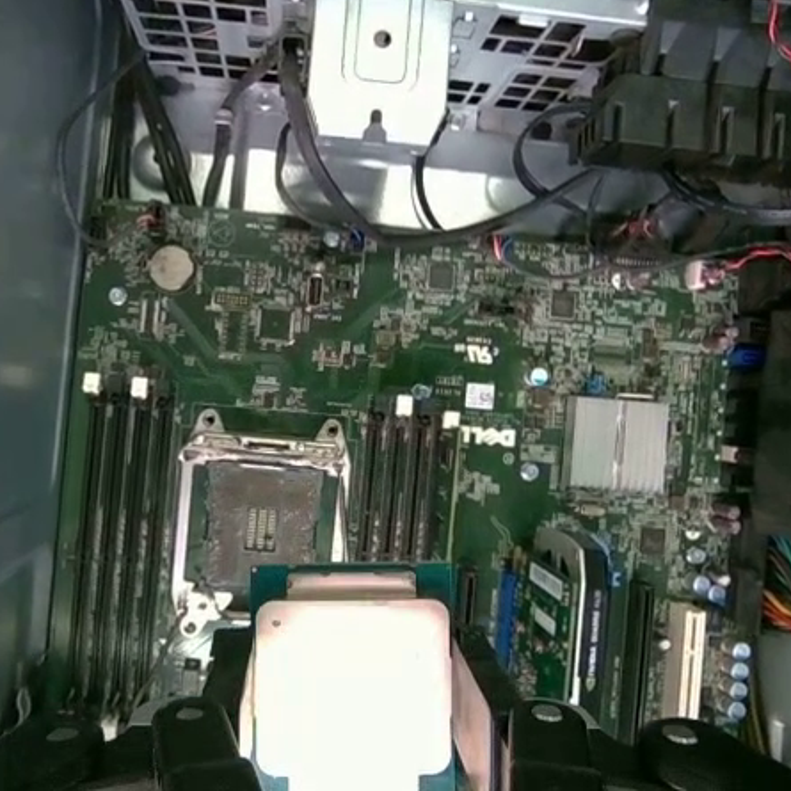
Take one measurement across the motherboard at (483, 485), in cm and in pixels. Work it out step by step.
Physical span ≈ 30.2 cm
Edge pixels: (66, 456), (718, 502)
Apparent span = √((718 - 66)² + (502 - 456)²) = 654 px
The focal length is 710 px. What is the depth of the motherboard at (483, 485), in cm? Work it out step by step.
Distance from the camera = focal length × physical span / apparent span = 710 × 30.2 / 654 = 32.8 cm
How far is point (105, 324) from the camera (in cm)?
31.9
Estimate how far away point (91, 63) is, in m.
0.311
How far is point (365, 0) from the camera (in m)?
0.244
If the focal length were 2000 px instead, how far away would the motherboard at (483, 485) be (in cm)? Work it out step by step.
Distance from the camera = focal length × physical span / apparent span = 2000 × 30.2 / 654 = 92.4 cm
